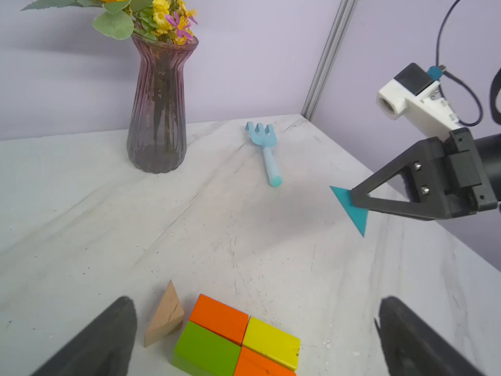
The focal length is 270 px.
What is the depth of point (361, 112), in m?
0.776
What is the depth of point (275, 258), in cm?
40.3
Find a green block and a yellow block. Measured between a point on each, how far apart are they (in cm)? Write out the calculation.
Green block: at (205, 354), depth ≈ 25.7 cm
Yellow block: at (265, 339), depth ≈ 28.2 cm
Gap across the image ≈ 5.9 cm
Depth gap = 28.2 - 25.7 = 2.5 cm
Straight-line distance = √(gap across the image² + depth gap²) = √(5.9² + 2.5²) = 6.4 cm
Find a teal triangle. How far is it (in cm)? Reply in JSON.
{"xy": [351, 208], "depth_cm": 28.2}
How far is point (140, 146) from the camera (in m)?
0.444
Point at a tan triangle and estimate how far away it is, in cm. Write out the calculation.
Position in the image: (166, 323)
Edge pixels: (155, 312), (181, 325)
Size in the image = √((181 - 155)² + (325 - 312)²) = 29 px
Actual size ≈ 3.1 cm
Distance from the camera = focal length · actual size / size in the image = 270 · 3.1 / 29 = 28.9 cm
